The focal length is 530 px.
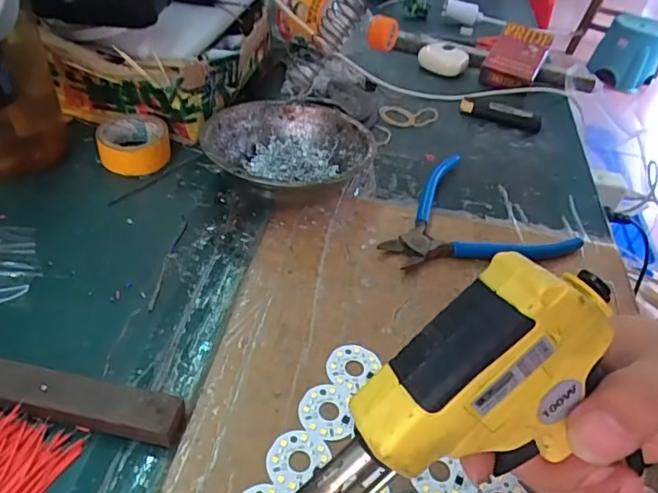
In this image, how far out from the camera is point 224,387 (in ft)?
0.92

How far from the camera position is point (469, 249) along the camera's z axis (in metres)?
0.37

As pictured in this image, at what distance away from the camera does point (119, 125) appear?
1.409ft

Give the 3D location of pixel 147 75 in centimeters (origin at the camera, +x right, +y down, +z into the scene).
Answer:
(-14.1, -13.3, 41.0)

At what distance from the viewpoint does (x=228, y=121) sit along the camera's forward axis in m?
0.42

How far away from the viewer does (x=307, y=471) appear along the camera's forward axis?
252 millimetres

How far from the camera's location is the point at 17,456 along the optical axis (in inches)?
9.64

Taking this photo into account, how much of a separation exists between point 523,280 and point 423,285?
186 millimetres

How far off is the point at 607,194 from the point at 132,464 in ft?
1.73

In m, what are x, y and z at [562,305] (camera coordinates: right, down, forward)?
(0.072, 0.018, 0.164)

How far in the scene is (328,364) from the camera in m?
0.30

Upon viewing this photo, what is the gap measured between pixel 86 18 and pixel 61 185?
154mm

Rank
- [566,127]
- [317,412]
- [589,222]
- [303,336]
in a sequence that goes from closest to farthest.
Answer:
[317,412], [303,336], [589,222], [566,127]

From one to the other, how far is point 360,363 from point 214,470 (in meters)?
0.10

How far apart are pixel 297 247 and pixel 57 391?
0.17 m

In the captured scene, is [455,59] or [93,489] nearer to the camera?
[93,489]

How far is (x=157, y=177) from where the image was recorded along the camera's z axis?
1.356 ft

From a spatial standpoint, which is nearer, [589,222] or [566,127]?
[589,222]

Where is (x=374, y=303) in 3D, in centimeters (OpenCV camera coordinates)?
(2.9, 3.6, 33.7)

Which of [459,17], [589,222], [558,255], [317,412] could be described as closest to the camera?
[317,412]

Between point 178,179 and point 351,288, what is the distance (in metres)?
0.17

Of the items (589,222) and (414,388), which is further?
(589,222)

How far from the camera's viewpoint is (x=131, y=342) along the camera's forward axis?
0.30 meters
